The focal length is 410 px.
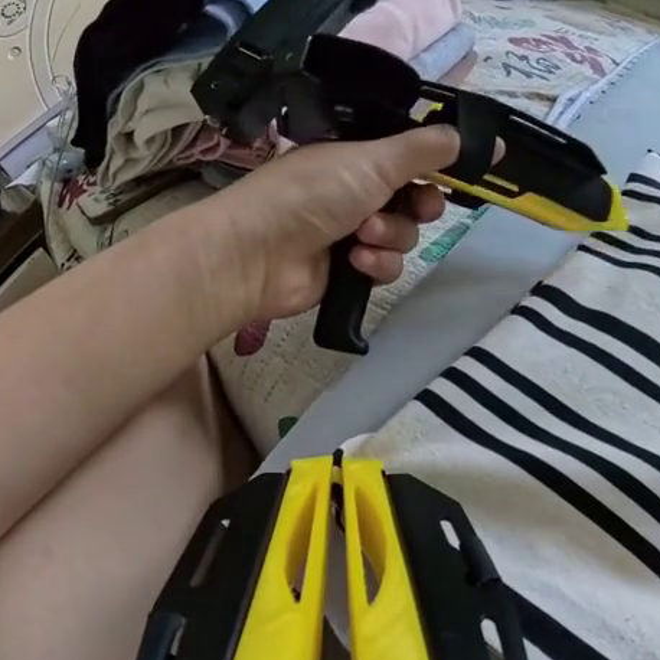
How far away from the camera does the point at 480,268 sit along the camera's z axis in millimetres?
434

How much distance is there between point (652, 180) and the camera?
0.438 m

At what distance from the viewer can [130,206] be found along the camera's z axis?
2.343 feet

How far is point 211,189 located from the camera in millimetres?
676

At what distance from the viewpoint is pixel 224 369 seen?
49.5 centimetres
